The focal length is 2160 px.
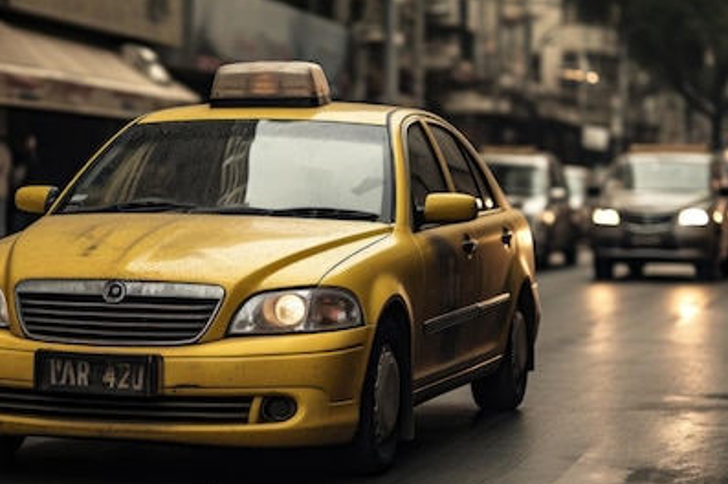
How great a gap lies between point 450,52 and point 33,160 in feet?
109

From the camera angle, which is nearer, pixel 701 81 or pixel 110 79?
pixel 110 79

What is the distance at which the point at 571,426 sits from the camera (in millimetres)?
10800

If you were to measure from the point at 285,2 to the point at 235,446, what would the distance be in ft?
148

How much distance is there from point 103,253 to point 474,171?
10.3ft

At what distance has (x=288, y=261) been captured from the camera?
8316mm

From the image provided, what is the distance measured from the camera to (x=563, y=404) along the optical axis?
11934 mm

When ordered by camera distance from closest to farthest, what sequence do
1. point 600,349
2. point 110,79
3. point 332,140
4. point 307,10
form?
1. point 332,140
2. point 600,349
3. point 110,79
4. point 307,10

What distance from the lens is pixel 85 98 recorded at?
3246 centimetres

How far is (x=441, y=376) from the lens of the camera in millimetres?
9585

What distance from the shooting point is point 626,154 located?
3230 cm

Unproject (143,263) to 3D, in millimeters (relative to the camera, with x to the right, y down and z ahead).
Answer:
(-837, 80, 8181)

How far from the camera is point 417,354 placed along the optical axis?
910 cm

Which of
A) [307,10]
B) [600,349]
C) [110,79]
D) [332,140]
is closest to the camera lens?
[332,140]

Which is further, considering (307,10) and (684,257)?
(307,10)

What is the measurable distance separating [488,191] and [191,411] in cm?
354

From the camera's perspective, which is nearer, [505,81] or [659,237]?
[659,237]

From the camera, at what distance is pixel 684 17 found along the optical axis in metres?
76.3

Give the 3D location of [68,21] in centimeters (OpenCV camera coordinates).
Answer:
(-482, -361, 3514)

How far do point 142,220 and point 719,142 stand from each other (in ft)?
230

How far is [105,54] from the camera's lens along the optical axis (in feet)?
121

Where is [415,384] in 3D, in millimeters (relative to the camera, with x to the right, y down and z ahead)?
(217, 600, 9106)

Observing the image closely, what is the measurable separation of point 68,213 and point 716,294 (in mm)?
17514
